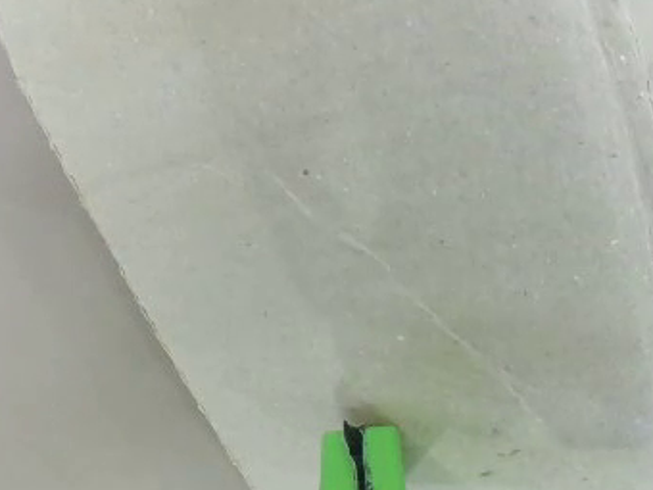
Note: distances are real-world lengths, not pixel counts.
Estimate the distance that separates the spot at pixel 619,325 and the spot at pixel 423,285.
~1.4 inches.
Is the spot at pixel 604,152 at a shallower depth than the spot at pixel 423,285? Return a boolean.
True
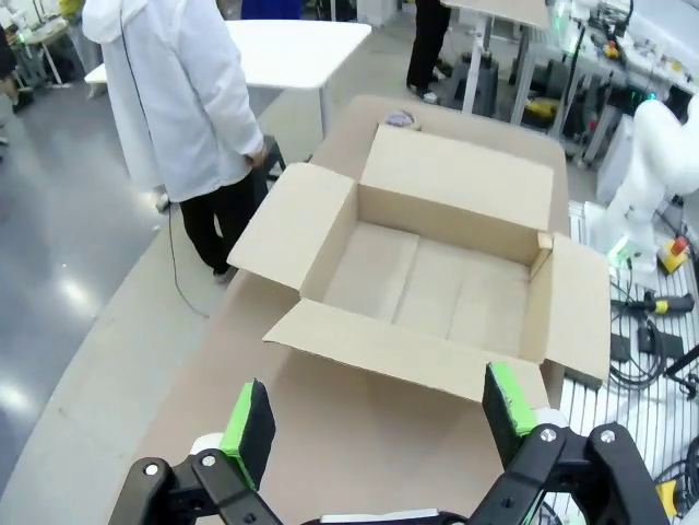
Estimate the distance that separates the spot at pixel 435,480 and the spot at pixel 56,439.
~65.6 inches.
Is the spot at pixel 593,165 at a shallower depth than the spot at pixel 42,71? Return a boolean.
True
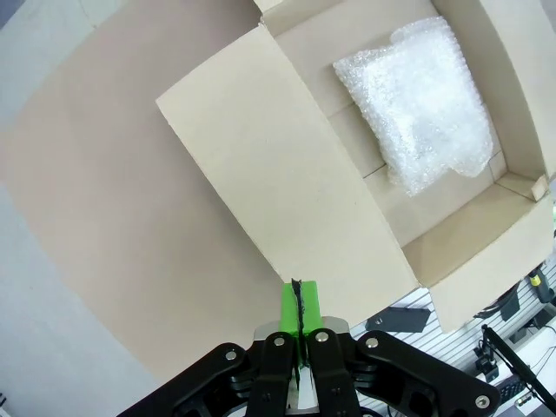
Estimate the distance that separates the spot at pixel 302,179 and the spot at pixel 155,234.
~9.4 inches.
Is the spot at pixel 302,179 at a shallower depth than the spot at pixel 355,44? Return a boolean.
True
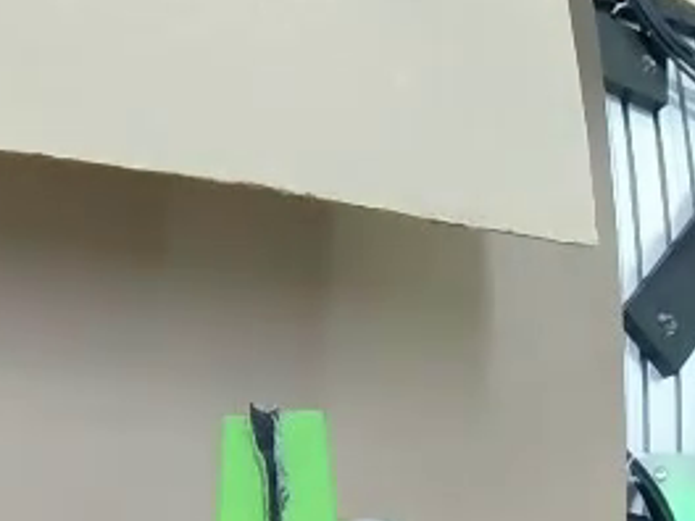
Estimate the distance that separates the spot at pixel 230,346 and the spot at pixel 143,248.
~2.2 inches.
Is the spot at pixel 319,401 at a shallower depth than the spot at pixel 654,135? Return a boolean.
True
